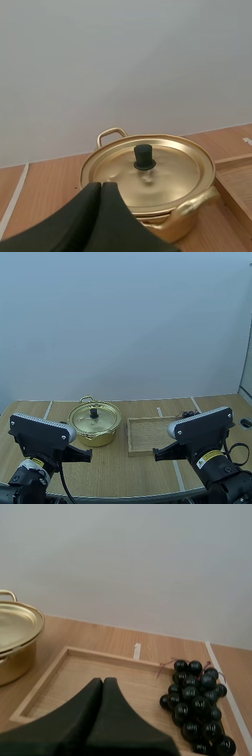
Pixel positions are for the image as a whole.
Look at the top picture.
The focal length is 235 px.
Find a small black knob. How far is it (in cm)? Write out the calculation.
Position in the image: (144, 157)
Endpoints: (144, 144), (144, 170)
Size in the image = 170 - 144 = 26 px
Actual size ≈ 3.2 cm
Depth = focal length · actual size / size in the image = 235 · 3.2 / 26 = 28.9 cm
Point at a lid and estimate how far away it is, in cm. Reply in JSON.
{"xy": [171, 164], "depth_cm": 29.1}
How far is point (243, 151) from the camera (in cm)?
43.4
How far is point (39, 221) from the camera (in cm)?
33.6
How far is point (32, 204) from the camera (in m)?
0.37
